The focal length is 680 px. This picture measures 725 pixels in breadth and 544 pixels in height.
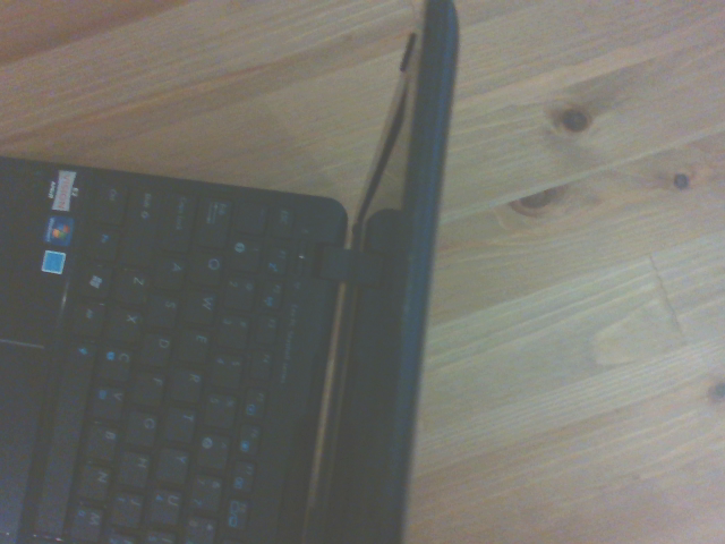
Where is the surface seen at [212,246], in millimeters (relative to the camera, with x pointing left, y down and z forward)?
(71, -16, 330)

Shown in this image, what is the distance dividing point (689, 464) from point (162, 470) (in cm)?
24.8

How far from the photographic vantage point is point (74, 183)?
33.6cm

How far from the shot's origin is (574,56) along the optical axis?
35.8cm

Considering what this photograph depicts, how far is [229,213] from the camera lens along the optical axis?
0.33 m

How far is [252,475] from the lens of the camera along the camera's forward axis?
315 mm

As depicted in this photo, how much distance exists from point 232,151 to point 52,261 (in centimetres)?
10.3

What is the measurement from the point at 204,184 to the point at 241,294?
2.24 inches

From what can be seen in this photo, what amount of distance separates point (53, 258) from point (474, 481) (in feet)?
0.75

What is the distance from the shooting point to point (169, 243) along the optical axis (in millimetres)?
330

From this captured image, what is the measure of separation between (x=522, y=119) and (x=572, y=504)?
7.58 inches

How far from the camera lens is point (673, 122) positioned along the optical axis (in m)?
0.35

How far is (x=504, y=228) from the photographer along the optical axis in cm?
34.8

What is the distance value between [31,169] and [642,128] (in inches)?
12.06

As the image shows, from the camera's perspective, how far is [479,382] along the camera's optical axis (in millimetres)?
338

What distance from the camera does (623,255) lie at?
345 mm

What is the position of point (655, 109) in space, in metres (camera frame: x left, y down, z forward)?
(-0.151, -0.088, 0.354)

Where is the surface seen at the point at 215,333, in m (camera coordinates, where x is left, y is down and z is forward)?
(0.068, 0.025, 0.325)
